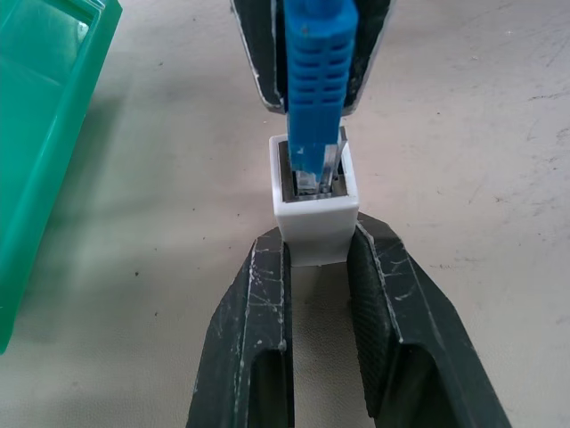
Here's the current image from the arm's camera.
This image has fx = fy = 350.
Does the white coupler near (x=314, y=218) lie beyond 0.06 m of the camera? Yes
How much distance separates the camera from the point at (x=496, y=338)? (in m) 0.087 m
Find the depth of the point at (x=156, y=33). (in m) 0.176 m
Give me the range from the camera to the point at (x=164, y=107). (in m) 0.147 m
